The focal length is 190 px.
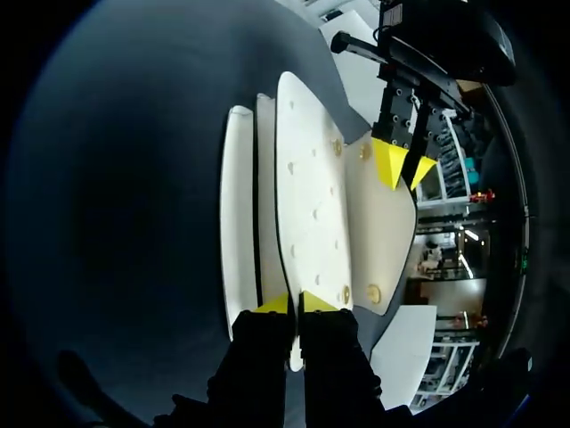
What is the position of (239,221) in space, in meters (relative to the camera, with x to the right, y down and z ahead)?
(-0.041, 0.000, 0.137)

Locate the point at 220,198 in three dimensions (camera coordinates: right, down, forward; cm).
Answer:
(-5.4, -1.7, 13.0)

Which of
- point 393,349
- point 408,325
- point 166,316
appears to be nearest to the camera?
point 166,316

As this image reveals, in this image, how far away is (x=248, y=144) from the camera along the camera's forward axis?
0.15m

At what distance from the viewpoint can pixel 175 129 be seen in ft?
0.34

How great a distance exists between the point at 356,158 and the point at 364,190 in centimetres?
3.7

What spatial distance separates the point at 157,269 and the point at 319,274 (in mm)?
109

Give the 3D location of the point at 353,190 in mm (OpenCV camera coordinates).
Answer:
(60, -31, 185)

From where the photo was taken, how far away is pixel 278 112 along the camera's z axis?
0.349 ft

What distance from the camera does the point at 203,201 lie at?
0.12 m

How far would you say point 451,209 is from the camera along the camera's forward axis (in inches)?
71.47

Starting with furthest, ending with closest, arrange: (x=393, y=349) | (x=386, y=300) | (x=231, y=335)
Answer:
1. (x=393, y=349)
2. (x=386, y=300)
3. (x=231, y=335)

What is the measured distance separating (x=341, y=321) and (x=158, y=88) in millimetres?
194

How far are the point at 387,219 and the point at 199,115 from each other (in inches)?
7.11

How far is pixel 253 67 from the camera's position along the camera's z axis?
0.16 m

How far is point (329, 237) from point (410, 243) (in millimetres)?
70

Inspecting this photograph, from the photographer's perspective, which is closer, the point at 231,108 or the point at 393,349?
the point at 231,108

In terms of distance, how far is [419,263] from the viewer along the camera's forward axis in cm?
319.1

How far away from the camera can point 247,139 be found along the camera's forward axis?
0.480 feet

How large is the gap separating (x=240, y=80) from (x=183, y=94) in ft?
0.23

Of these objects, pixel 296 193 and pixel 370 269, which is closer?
pixel 296 193

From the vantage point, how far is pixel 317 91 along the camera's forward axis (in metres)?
0.26

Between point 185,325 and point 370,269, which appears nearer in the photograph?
point 185,325
